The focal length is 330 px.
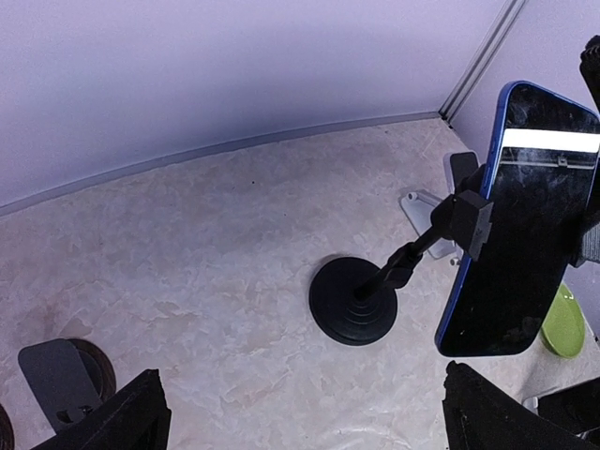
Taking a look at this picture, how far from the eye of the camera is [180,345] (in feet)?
1.046

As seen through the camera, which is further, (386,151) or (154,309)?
(386,151)

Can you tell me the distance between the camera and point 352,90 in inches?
21.45

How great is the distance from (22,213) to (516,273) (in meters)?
0.529

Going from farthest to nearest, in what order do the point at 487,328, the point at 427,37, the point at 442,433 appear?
1. the point at 427,37
2. the point at 442,433
3. the point at 487,328

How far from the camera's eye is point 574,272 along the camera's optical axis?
55.8 centimetres

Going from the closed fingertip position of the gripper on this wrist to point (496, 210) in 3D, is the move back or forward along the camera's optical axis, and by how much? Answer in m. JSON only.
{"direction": "forward", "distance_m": 0.035}

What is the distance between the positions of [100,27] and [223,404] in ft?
1.360

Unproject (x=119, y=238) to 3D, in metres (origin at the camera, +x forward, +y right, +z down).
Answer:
(0.364, -0.222, 0.016)

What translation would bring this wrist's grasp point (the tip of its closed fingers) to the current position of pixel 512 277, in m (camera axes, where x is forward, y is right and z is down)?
(0.046, 0.104, -0.025)

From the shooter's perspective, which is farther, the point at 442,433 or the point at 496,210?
the point at 442,433

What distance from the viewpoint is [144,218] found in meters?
0.388

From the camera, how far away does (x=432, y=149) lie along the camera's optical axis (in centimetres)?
61.6

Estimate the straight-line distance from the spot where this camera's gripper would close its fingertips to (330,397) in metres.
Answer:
0.270

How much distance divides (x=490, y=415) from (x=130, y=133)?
473 millimetres

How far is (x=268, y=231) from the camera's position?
0.424 m

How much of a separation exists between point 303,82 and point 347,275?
299 millimetres

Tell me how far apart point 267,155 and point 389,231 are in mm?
215

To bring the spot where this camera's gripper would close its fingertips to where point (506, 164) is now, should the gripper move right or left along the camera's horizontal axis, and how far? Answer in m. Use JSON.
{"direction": "right", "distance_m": 0.088}

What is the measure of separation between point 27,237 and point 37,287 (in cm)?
7.6

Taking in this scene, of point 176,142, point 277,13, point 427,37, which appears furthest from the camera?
point 427,37

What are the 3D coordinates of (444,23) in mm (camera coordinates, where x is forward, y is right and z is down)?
(485, 261, -366)

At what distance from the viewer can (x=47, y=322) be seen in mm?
285

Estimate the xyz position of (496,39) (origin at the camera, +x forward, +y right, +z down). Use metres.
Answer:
(0.552, 0.424, -0.403)

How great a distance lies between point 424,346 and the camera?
38.3 cm

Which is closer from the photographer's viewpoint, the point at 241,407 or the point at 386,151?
the point at 241,407

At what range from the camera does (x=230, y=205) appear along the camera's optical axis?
0.430m
